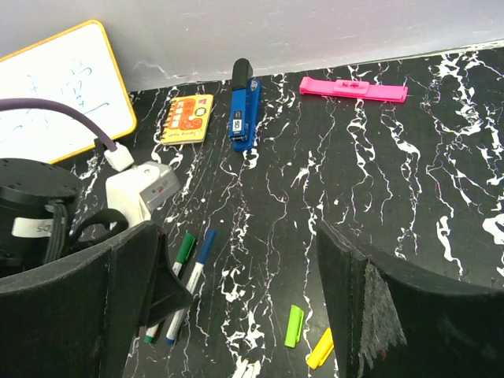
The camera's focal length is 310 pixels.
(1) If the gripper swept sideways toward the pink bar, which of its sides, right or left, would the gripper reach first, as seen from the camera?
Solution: Left
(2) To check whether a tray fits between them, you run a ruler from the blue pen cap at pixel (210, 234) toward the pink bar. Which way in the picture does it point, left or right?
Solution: Right
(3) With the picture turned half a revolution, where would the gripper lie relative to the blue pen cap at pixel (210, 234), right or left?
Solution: Left
